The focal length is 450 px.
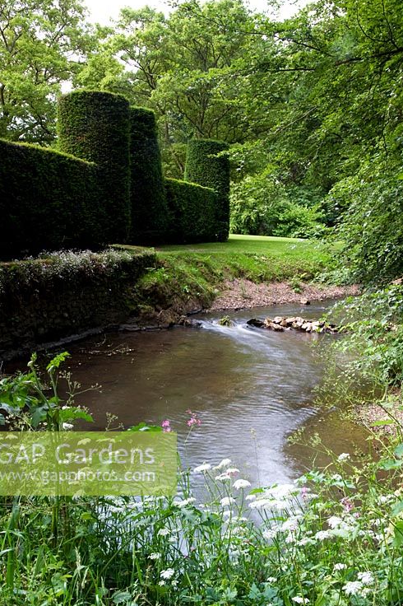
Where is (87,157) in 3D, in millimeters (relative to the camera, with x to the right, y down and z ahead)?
(-2887, -3676, 11380)

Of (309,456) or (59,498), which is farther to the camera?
(309,456)

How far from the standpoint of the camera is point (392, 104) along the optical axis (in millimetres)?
3361

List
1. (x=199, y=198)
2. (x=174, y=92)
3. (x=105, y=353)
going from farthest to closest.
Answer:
(x=174, y=92), (x=199, y=198), (x=105, y=353)

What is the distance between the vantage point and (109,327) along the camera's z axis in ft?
29.8

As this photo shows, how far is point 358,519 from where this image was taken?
5.96 feet

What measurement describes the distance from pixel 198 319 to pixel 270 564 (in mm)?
8709

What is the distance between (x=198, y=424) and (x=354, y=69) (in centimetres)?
368

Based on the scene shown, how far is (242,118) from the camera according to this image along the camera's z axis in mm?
6675

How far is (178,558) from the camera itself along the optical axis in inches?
73.0

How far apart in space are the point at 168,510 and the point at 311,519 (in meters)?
0.60

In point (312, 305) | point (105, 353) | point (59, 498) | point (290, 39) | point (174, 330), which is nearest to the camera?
point (59, 498)

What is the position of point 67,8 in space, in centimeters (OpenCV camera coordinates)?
(-710, -1552, 2380)

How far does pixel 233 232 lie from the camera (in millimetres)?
26135

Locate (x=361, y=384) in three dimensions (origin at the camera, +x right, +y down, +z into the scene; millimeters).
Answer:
(2052, 1041, 5744)

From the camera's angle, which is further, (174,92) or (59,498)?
(174,92)

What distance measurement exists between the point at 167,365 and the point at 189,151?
1425 centimetres

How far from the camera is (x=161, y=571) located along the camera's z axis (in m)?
1.71

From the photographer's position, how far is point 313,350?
7.73m

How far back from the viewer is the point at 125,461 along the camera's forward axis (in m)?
2.41

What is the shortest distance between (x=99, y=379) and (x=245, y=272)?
8845 mm

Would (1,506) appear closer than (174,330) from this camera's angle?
Yes

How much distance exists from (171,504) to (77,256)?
7.16 meters
